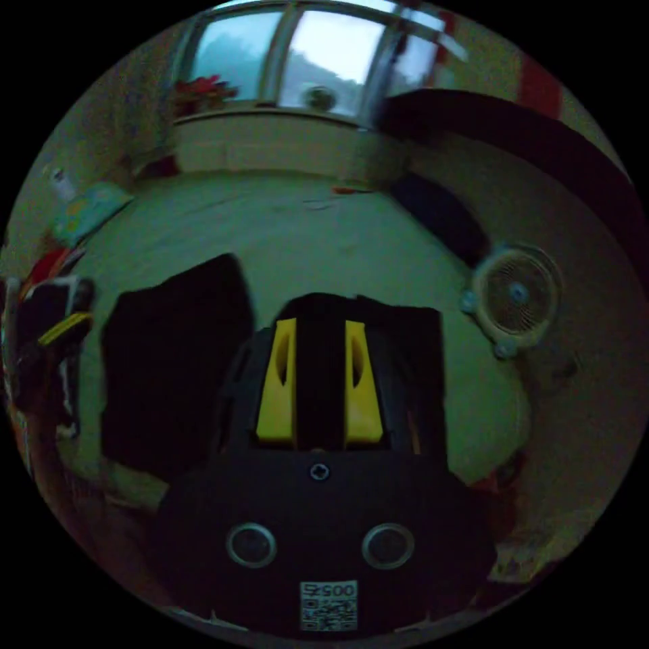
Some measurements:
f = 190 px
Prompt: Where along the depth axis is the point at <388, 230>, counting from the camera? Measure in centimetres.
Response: 83.2 centimetres

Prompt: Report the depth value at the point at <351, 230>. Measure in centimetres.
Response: 74.1 centimetres

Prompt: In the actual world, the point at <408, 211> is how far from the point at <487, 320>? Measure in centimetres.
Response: 99.3 centimetres

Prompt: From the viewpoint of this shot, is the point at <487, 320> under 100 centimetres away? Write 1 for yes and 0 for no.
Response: 1

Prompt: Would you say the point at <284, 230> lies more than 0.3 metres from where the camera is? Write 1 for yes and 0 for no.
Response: 1

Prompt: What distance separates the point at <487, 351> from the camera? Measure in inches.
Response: 19.9 inches

